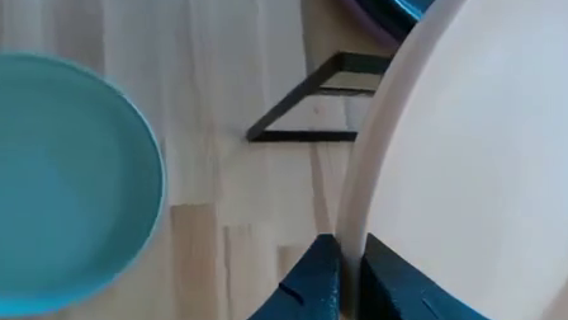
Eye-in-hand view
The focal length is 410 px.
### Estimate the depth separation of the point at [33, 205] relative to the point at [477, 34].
19.3 centimetres

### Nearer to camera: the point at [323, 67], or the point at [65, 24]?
The point at [323, 67]

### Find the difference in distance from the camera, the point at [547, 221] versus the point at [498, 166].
2.3 centimetres

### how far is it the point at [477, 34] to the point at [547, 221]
9.4 centimetres

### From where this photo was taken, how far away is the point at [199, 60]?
38.0 centimetres

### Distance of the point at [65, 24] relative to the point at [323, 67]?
23.3 centimetres

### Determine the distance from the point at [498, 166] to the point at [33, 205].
31.6 centimetres

